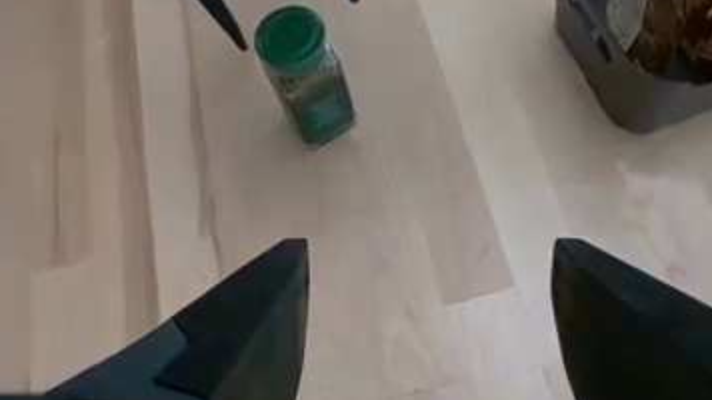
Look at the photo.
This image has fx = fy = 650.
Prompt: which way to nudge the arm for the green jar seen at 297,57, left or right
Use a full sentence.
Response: To bring the tool in line with the green jar seen at 297,57, nudge it left.

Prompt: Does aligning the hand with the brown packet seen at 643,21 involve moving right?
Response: Yes.

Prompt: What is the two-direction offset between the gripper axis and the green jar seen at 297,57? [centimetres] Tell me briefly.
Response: Shift 5.4 centimetres to the left and 2.9 centimetres down.

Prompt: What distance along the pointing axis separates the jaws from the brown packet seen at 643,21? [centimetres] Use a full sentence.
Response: Measured along the approach axis, the fingertips are short of the brown packet seen at 643,21 by 29.5 centimetres.

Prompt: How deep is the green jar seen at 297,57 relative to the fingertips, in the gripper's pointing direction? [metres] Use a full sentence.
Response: The gripper's remaining advance to be level with the green jar seen at 297,57 is 0.285 metres.

